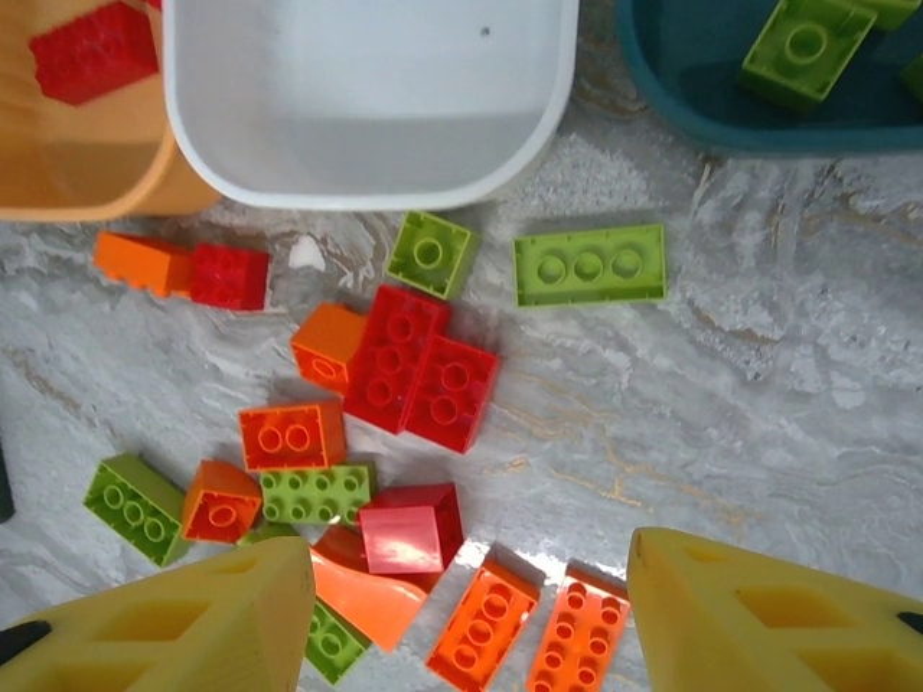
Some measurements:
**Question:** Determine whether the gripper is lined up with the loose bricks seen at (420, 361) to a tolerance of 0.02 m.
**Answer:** nope

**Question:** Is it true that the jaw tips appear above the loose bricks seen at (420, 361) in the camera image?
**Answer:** Nope.

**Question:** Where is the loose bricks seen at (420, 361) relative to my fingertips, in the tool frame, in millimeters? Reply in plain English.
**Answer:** In the gripper's own frame, the offset from the fingertips to the loose bricks seen at (420, 361) is 20 mm left, 42 mm down and 156 mm forward.

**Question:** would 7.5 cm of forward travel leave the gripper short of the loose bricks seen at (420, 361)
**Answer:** yep

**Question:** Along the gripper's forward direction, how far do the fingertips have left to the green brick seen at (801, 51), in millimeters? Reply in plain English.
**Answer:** Ignoring sideways offset, the green brick seen at (801, 51) is ahead of the fingertips along the gripper's pointing direction by 161 mm.

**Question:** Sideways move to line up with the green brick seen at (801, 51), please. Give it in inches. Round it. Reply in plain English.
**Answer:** Lining my fingers up with the green brick seen at (801, 51) takes a sideways move of 5 in right.

